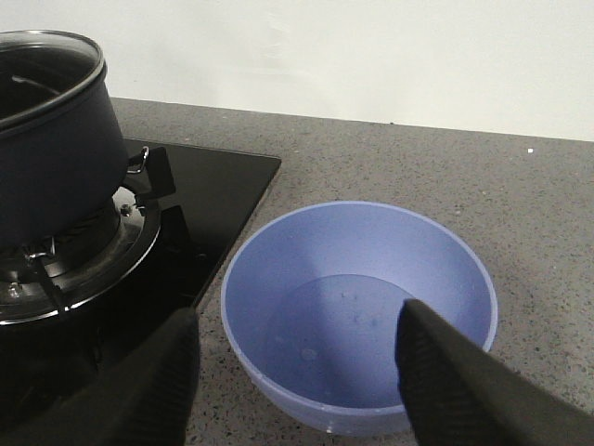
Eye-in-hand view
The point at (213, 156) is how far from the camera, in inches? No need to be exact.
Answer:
The depth is 19 inches.
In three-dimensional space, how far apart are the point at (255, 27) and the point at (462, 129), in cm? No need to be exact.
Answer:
~26 centimetres
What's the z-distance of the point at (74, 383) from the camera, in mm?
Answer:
The depth is 288 millimetres.
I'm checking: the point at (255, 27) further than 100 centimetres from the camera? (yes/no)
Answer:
no
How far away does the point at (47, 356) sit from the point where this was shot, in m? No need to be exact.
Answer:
Depth: 0.30 metres.
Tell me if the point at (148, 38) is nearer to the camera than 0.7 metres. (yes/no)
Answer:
yes
